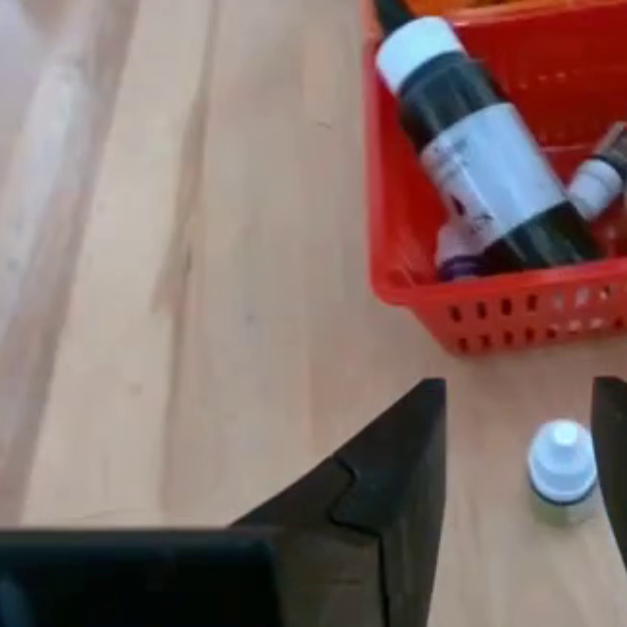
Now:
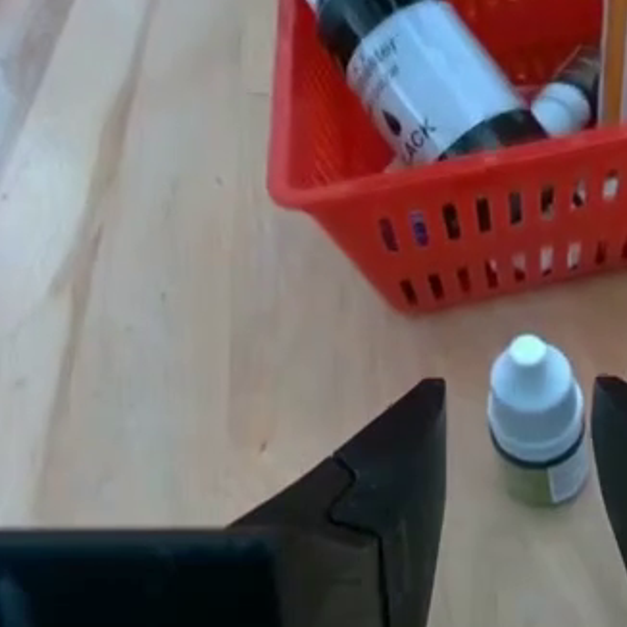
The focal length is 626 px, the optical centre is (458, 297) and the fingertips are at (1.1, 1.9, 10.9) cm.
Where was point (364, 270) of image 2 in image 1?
[434, 333]
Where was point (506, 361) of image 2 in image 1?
[547, 438]
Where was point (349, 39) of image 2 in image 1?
[426, 131]
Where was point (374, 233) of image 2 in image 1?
[445, 313]
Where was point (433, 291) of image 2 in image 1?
[483, 344]
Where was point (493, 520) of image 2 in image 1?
[518, 533]
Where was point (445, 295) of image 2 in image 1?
[492, 346]
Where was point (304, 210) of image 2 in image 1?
[399, 305]
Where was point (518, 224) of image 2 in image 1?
[556, 308]
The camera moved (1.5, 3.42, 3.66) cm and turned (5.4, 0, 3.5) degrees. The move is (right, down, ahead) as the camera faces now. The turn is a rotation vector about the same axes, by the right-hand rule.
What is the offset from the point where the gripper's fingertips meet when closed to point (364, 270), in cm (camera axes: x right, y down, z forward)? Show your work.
In image 1: (434, 333)
Lens distortion: small
With the camera's turn undone = (434, 333) rotated by (-5.4, 0, -3.5) degrees = (438, 394)
Disparity in y = 394 - 270 = 124 px
Pixels from centre = 394 - 297 = 97 px
Depth = (focal length × move down - pixels from centre × move ahead) / disparity = (626 × 3.42 - 97 × 3.66) / 124 = (2140.92 - 355.02) / 124 = 1785.9 / 124 = 14.4 cm
Right of the camera = (x - centre x) × depth / focal length = (364 - 458) × 14.4 / 626 = -2.2 cm
Down from the camera = (y - centre y) × depth / focal length = (270 - 297) × 14.4 / 626 = -0.6 cm
From the fingertips = (right, down, depth) - fingertips = (-2.2, -0.6, 14.4) - (1.1, 1.9, 10.9) = (-3.3, -2.5, 3.5) cm
Between the fingers? no
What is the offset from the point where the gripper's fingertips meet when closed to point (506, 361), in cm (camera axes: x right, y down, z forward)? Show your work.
In image 1: (547, 438)
Lens distortion: small
With the camera's turn undone = (547, 438) rotated by (-5.4, 0, -3.5) degrees = (560, 496)
Disparity in y = 496 - 361 = 135 px
Pixels from centre = 496 - 297 = 199 px
Depth = (focal length × move down - pixels from centre × move ahead) / disparity = (626 × 3.42 - 199 × 3.66) / 135 = (2140.92 - 728.34) / 135 = 1412.58 / 135 = 10.5 cm
Right of the camera = (x - centre x) × depth / focal length = (506 - 458) × 10.5 / 626 = 0.8 cm
Down from the camera = (y - centre y) × depth / focal length = (361 - 297) × 10.5 / 626 = 1.1 cm
From the fingertips = (right, down, depth) - fingertips = (0.8, 1.1, 10.5) - (1.1, 1.9, 10.9) = (-0.3, -0.8, -0.4) cm
Between the fingers? yes
